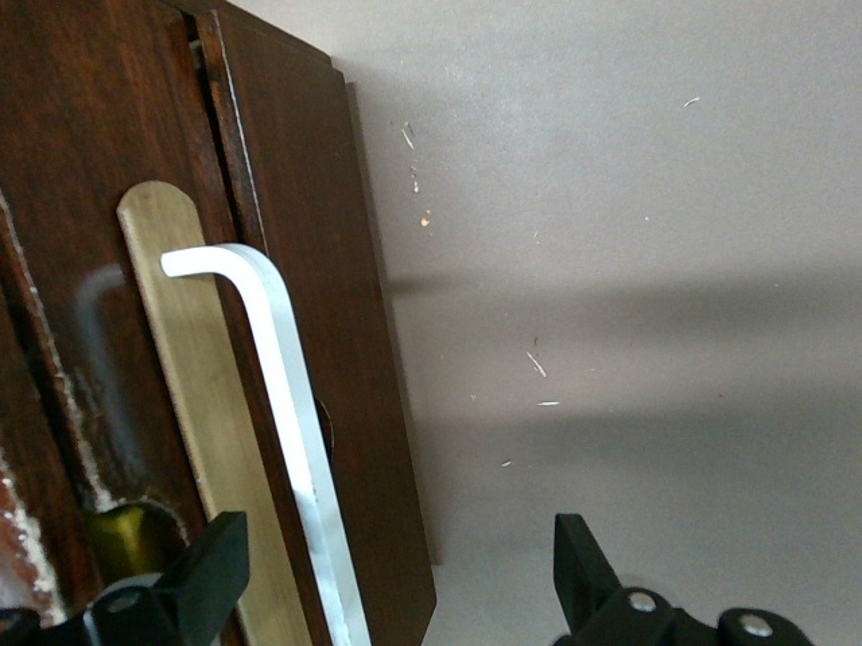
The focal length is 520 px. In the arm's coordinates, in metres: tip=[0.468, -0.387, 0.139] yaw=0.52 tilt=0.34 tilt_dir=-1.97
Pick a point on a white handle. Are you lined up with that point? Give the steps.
White handle: at (240, 263)
Spot straight below the gripper: (486, 366)
Error right in the picture ≈ -0.041 m
Error up in the picture ≈ 0.083 m
Picture right, in the arm's axes = (cos(yaw), sin(yaw)) = (cos(0.52), sin(0.52)) = (0.868, 0.497)
Picture up, in the arm's axes = (-sin(yaw), cos(yaw)) = (-0.497, 0.868)
Move = error right × picture right + error up × picture up = -0.041 × (0.868, 0.497) + 0.083 × (-0.497, 0.868) = (-0.077, 0.052) m
Goal = tip + move = (0.468, -0.387) + (-0.077, 0.052) = (0.391, -0.335) m
Distance to move = √((-0.077)² + 0.052²) = 0.093 m
Lined up (within 0.02 m)? 0.093 ≥ 0.02, so no
